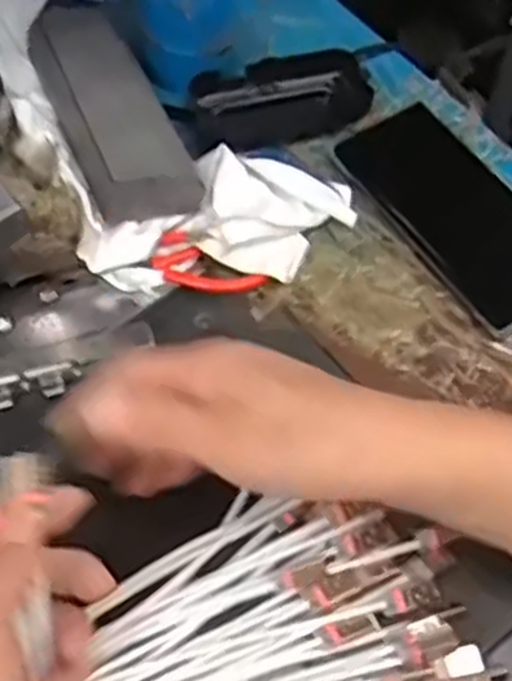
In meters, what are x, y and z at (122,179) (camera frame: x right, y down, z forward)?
(-0.071, -0.085, 0.467)

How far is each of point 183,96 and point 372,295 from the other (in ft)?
0.577

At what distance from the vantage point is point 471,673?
1.247ft

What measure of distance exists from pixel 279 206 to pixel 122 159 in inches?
3.82

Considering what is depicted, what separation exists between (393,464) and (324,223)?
0.207m

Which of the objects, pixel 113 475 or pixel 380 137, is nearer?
pixel 113 475

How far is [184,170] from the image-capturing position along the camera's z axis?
1.612 ft

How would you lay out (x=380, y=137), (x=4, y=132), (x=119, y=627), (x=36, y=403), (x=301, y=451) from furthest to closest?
1. (x=380, y=137)
2. (x=4, y=132)
3. (x=36, y=403)
4. (x=119, y=627)
5. (x=301, y=451)

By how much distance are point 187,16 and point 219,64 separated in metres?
0.037

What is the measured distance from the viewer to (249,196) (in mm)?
514

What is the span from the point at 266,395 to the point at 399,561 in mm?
131

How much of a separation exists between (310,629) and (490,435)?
0.124 metres

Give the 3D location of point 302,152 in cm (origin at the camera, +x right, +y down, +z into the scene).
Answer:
(2.9, -11.7, 55.4)

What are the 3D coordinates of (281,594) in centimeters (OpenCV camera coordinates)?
(1.2, 12.1, 40.3)

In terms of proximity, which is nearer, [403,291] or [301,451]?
[301,451]

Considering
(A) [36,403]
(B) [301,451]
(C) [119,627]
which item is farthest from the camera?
(A) [36,403]

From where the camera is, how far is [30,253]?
0.477 m

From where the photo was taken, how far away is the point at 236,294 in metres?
0.499

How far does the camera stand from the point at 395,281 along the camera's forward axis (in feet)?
1.658

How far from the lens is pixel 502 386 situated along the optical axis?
1.547 ft

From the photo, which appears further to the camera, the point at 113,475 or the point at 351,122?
the point at 351,122

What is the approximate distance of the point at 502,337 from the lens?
1.592 ft

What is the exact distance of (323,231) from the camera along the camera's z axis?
520 millimetres
